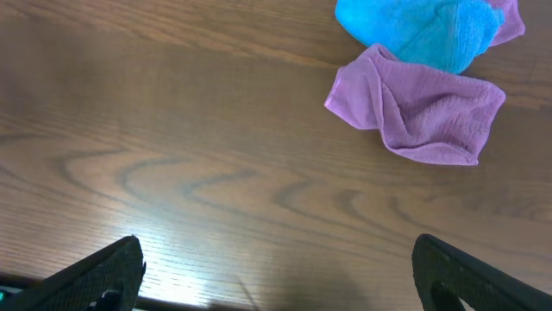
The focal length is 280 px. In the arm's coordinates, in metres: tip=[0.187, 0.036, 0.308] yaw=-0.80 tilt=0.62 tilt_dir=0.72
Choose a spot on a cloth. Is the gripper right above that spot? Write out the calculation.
Cloth: pixel (429, 107)
Going straight down, the gripper lands at: (266, 219)
Offset right in the picture: about 0.235 m
Offset up in the picture: about 0.160 m
Picture right, in the arm's axes = (cos(yaw), sin(yaw)) = (cos(-0.80), sin(-0.80)) = (0.697, -0.717)
Picture up, in the arm's axes = (-sin(yaw), cos(yaw)) = (0.717, 0.697)
Move = offset right * picture right + offset up * picture up = 0.235 * (0.697, -0.717) + 0.160 * (0.717, 0.697) = (0.279, -0.057) m
Target = tip + move = (0.187, 0.036) + (0.279, -0.057) = (0.466, -0.021) m
Distance to move = sqrt(0.279^2 + (-0.057)^2) = 0.285 m
Lined up (within 0.02 m)? 0.285 >= 0.02, so no
